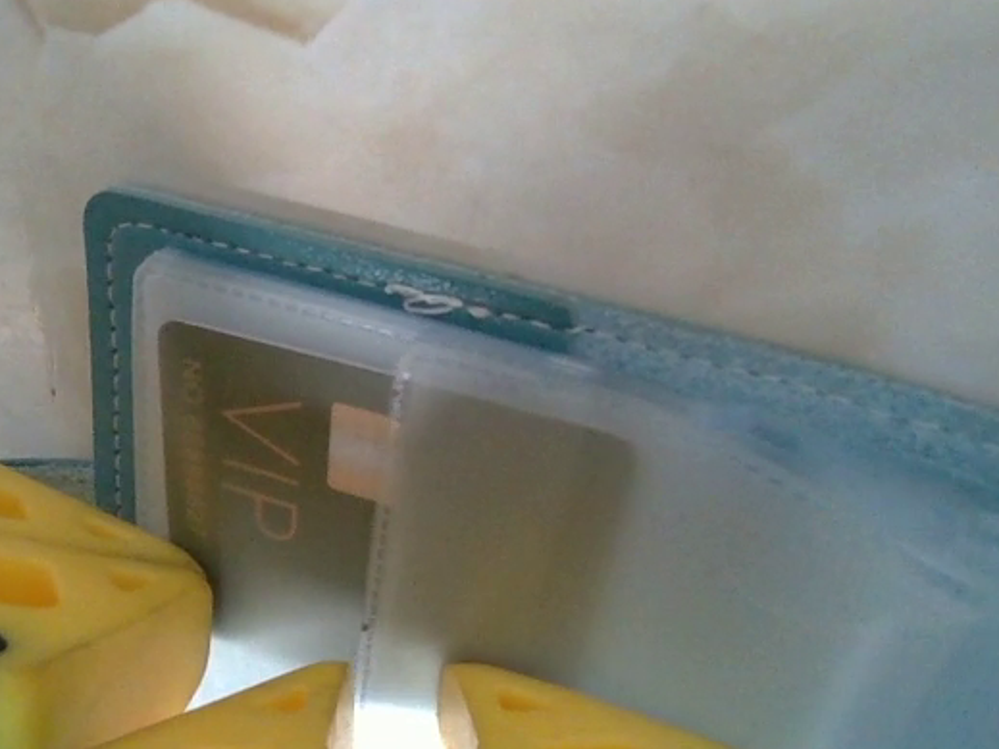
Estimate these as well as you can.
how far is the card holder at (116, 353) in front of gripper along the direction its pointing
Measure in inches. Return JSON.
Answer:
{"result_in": 0.8}
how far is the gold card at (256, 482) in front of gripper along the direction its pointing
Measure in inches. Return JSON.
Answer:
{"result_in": 0.4}
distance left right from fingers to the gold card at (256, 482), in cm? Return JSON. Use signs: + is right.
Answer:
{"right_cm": -1.8}
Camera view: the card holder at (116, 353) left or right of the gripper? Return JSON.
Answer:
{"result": "left"}
